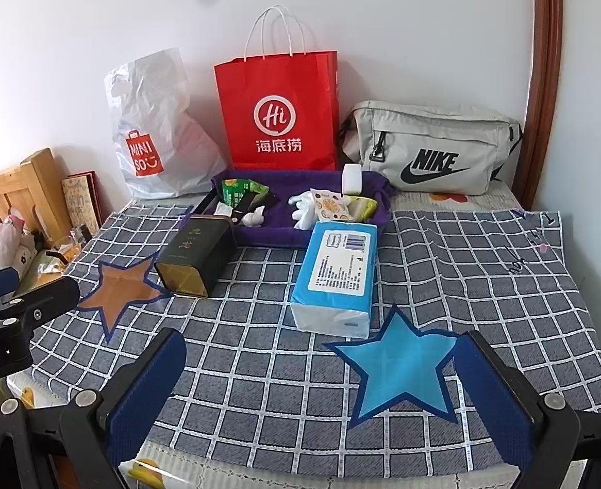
**Question:** Which is nearer to the camera, would you say: the spot at (429, 210) or the blue fabric star @ (396, 368)?
**Answer:** the blue fabric star @ (396, 368)

**Question:** Compute the depth of the spot at (321, 244) in camera coordinates.
**Answer:** 41.8 cm

**Question:** 30 cm: is the spot at (556, 134) farther than that from the camera? Reply YES or NO.
**Answer:** YES

**Question:** How far away from the viewer does the spot at (312, 62) sit?
**Answer:** 51.7 cm

**Question:** Farther one, the spot at (185, 146) or the spot at (228, 224)?
**Answer:** the spot at (185, 146)

**Question:** Is the spot at (198, 66) less than 100 cm away from where the picture was taken? Reply YES or NO.
**Answer:** YES

